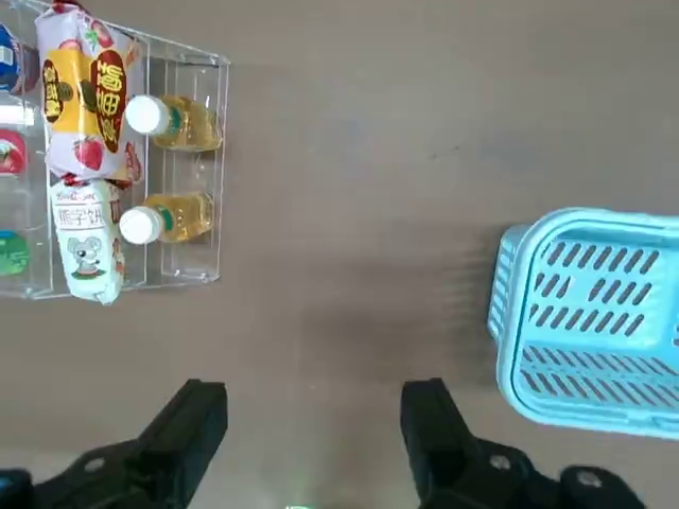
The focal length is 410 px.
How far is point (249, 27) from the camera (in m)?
0.555
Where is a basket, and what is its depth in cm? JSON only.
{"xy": [594, 318], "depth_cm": 60.1}
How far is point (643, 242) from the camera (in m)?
0.575
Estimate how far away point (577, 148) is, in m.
0.560
